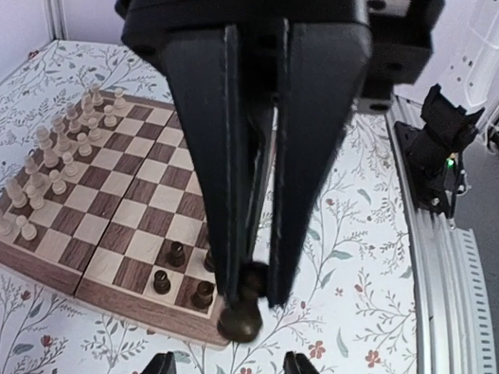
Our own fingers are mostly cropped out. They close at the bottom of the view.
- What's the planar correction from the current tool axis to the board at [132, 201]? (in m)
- Left: 0.10 m, down: 0.05 m.
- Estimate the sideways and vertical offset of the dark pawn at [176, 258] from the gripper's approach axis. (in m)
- Left: 0.05 m, down: 0.08 m.
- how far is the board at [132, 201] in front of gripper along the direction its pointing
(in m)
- 0.23 m.
